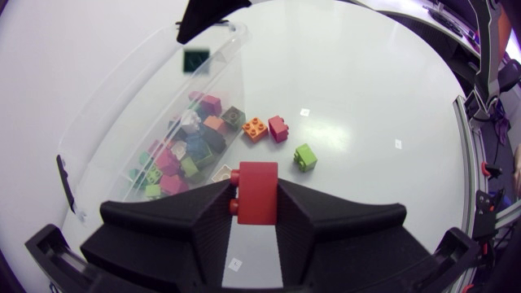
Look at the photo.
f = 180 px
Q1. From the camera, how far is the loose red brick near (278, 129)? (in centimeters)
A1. 28.5 centimeters

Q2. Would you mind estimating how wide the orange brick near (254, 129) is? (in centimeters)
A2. 3.5 centimeters

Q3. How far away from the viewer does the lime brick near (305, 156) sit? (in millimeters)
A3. 253 millimeters

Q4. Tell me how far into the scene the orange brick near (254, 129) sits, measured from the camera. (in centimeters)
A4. 30.1 centimeters

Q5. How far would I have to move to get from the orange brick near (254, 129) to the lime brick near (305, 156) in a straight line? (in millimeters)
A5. 96 millimeters

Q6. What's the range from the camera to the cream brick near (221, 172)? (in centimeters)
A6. 27.1 centimeters

